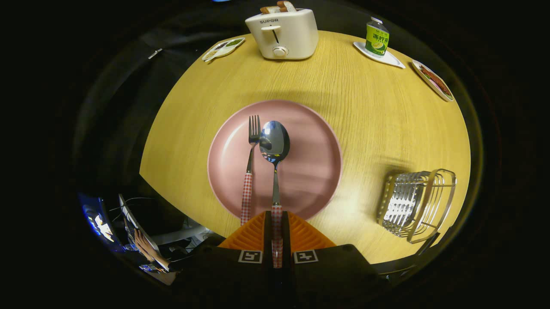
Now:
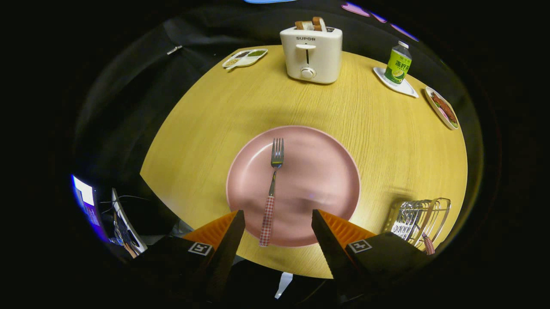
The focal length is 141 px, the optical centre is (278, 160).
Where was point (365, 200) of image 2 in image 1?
[353, 172]
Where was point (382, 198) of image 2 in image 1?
[373, 170]
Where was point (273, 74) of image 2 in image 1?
[250, 58]
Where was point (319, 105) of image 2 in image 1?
[295, 80]
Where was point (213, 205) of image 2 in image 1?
[202, 190]
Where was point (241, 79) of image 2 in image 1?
[220, 67]
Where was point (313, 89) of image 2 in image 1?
[289, 66]
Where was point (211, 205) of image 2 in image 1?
[200, 190]
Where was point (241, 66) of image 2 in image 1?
[219, 56]
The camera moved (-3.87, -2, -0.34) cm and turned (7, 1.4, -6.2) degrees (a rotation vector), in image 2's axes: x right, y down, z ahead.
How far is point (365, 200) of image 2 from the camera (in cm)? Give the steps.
Same point in image 1: (353, 172)
Lens distortion: too large to triangulate
Depth: about 18.9 cm
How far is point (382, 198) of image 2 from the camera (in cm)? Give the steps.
Same point in image 1: (373, 170)
Lens distortion: too large to triangulate
Depth: about 18.3 cm
